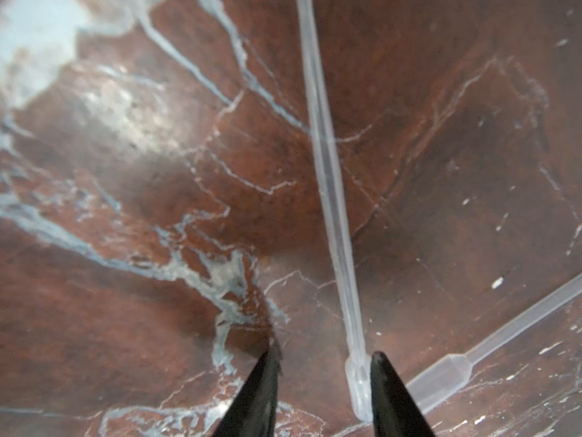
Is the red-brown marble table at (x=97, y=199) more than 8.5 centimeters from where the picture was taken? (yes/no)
no
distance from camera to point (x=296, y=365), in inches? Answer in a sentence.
The distance between the lens and point (x=296, y=365) is 4.2 inches.
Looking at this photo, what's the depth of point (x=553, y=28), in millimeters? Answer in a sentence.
The estimated depth of point (x=553, y=28) from the camera is 56 millimeters.
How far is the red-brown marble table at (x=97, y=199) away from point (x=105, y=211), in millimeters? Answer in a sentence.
The red-brown marble table at (x=97, y=199) and point (x=105, y=211) are 3 millimeters apart.
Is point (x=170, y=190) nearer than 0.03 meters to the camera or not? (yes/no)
no
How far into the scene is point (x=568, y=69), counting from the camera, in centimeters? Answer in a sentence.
Looking through the camera, point (x=568, y=69) is about 6.1 centimeters away.
